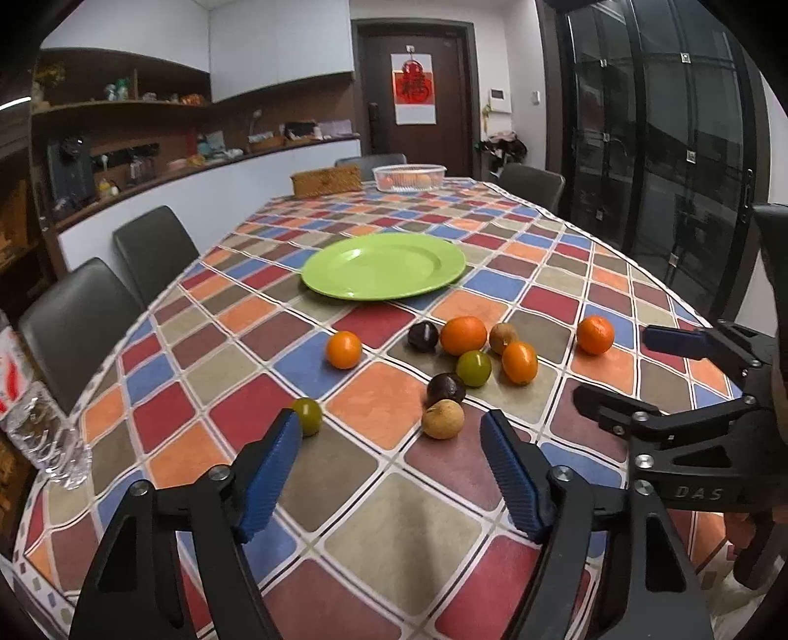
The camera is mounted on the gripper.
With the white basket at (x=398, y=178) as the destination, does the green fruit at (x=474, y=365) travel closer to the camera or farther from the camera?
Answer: Farther.
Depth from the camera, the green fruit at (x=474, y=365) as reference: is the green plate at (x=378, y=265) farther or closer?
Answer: Farther.
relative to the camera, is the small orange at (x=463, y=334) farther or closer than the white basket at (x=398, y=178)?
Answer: Closer.
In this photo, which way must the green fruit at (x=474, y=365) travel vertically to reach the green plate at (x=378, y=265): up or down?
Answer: Up.
